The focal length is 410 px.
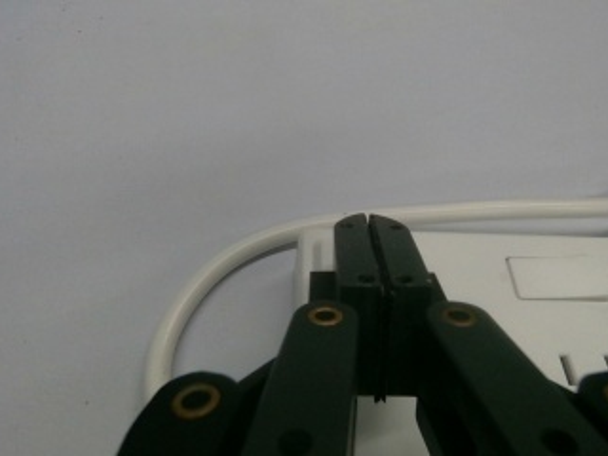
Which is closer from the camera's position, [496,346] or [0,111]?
[496,346]

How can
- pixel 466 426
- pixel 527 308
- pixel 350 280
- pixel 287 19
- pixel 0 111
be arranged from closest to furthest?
pixel 466 426
pixel 350 280
pixel 527 308
pixel 0 111
pixel 287 19

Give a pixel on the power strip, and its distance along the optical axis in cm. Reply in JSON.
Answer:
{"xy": [589, 306], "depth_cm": 11.5}

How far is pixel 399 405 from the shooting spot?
8.4cm

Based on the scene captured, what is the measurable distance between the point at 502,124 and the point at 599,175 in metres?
0.05

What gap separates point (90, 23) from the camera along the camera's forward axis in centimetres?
21.4

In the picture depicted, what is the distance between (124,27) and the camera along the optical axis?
215 mm

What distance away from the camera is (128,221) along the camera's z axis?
151mm

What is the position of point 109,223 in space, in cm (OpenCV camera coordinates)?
(-6.9, -0.2, 15.0)

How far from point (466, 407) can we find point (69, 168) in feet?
0.53

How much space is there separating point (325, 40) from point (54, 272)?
0.17 m

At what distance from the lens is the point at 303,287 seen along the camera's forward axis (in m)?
0.10

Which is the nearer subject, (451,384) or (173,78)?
(451,384)

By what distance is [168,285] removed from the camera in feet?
0.45

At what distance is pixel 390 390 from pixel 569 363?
61 millimetres

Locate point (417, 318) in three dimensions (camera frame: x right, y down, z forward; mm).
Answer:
(21, 17, 75)

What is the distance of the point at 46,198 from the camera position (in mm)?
155

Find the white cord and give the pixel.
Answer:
(236, 259)

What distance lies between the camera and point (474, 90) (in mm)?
204
